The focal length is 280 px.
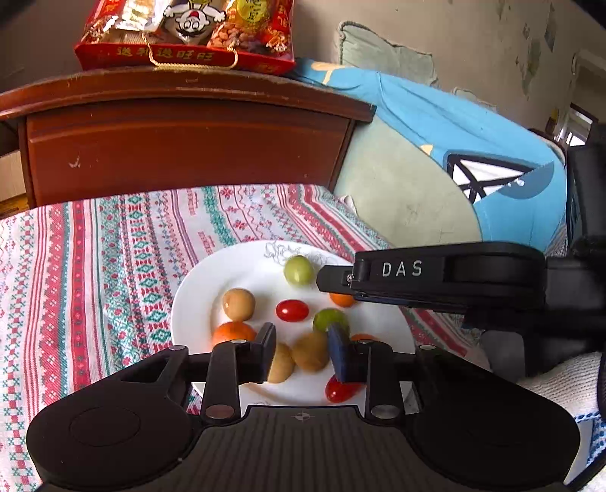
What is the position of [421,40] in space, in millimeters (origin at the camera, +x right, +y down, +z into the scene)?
(410, -778, 704)

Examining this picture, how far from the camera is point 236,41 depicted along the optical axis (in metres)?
0.367

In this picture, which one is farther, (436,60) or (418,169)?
(436,60)

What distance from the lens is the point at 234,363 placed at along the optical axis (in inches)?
3.42

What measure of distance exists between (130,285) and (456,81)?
1.283m

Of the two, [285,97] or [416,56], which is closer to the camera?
[285,97]

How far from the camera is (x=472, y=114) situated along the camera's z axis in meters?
0.264

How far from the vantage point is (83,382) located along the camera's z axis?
135 millimetres

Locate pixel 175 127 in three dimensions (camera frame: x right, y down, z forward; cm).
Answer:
(-14.3, -14.9, 26.5)

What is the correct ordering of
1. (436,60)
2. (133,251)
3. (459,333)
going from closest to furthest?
(133,251)
(459,333)
(436,60)

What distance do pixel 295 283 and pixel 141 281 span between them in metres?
0.139

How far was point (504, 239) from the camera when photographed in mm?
262

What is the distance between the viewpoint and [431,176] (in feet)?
1.074

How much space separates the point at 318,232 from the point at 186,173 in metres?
0.182

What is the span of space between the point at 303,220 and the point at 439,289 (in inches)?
11.53

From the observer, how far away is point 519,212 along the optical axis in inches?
9.53

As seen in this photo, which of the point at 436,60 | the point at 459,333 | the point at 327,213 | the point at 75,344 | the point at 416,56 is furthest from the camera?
the point at 436,60

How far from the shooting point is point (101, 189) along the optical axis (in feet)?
0.839

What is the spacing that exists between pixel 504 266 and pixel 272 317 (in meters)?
0.188

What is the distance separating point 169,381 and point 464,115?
37.2cm

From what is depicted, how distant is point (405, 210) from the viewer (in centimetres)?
37.3

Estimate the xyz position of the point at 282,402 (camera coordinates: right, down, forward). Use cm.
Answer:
(-1.5, 9.4, 17.2)
